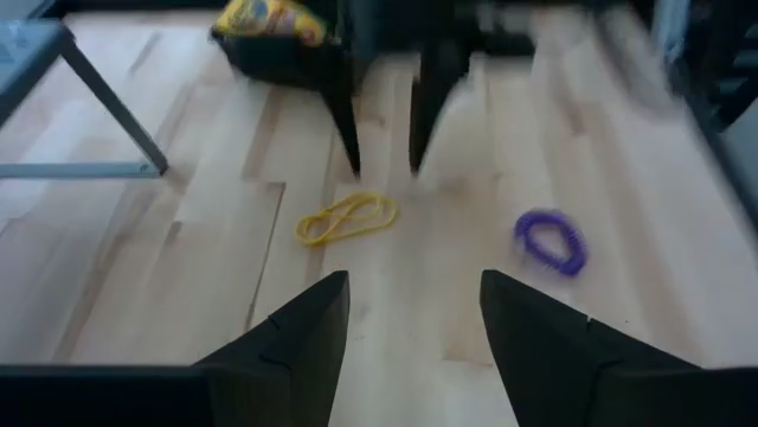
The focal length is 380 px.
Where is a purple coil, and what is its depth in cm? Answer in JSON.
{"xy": [570, 265], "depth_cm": 26.4}
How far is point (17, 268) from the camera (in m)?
0.296
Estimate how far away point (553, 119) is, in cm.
35.8
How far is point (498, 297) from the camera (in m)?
0.094
